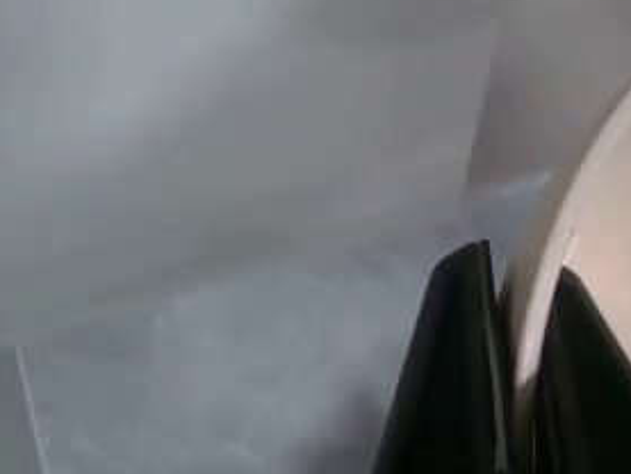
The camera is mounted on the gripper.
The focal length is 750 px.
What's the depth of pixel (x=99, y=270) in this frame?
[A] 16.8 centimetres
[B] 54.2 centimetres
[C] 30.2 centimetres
[B]
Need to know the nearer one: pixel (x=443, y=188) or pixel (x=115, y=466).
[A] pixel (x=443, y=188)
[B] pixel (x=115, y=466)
[A]
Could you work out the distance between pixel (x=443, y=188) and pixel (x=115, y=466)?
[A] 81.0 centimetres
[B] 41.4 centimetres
[B]
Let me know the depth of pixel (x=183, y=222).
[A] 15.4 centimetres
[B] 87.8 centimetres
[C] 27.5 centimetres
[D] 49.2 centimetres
[D]
